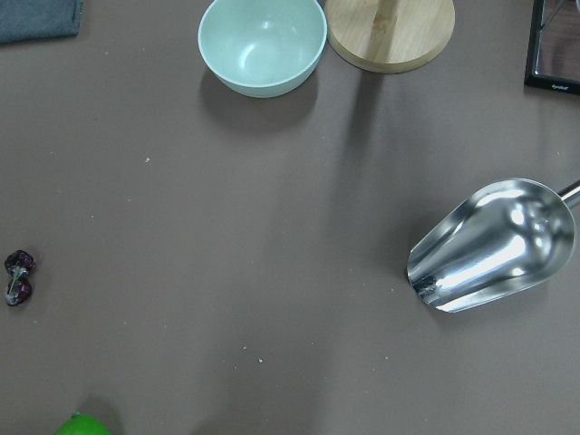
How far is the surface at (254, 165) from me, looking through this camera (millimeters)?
Looking through the camera, the surface at (254, 165) is about 456 mm away.
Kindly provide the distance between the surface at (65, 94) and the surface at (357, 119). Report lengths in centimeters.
The actual distance between the surface at (65, 94) and the surface at (357, 119) is close to 34.6 cm.
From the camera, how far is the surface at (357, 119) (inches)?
Measured from the camera, the surface at (357, 119) is 18.2 in away.
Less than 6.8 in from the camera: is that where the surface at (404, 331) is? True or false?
False
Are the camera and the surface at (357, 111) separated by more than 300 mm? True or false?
True
